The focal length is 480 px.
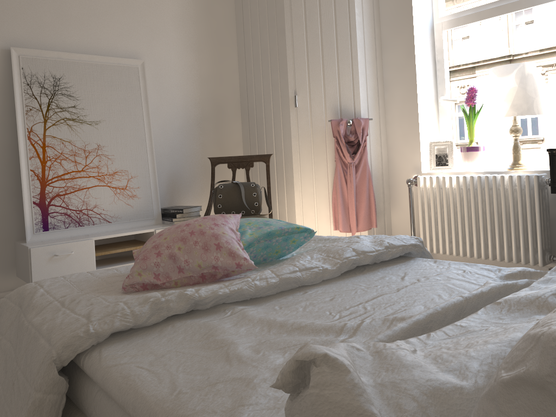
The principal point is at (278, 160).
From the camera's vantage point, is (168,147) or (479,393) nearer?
(479,393)

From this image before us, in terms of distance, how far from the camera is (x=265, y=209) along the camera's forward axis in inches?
149

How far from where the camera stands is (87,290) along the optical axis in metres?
1.34

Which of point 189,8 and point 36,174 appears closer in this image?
point 36,174

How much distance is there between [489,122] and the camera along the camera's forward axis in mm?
3306

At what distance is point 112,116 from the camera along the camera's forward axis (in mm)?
3208

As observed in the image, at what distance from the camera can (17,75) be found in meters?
2.87

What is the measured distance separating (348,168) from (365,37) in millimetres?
977

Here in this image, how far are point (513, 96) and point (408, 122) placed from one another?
0.79 meters

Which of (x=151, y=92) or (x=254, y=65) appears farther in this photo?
(x=254, y=65)

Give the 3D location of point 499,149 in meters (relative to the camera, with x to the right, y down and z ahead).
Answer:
(1.51, -0.07, 3.26)

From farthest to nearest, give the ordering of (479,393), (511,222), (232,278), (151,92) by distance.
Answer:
(151,92) > (511,222) > (232,278) > (479,393)

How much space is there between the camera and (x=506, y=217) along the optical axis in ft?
9.30

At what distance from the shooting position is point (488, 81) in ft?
10.0

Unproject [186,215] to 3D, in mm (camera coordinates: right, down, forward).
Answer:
(-624, 375, 3266)

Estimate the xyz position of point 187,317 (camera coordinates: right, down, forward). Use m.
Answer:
(-0.21, 0.36, 1.10)

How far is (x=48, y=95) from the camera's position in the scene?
117 inches

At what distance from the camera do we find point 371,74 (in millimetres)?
3566

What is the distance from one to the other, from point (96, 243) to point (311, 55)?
6.51ft

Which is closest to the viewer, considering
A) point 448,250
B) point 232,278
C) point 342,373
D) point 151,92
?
point 342,373

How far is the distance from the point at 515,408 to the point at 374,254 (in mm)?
1174

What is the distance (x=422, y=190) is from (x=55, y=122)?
8.01ft

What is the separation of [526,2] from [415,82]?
2.76ft
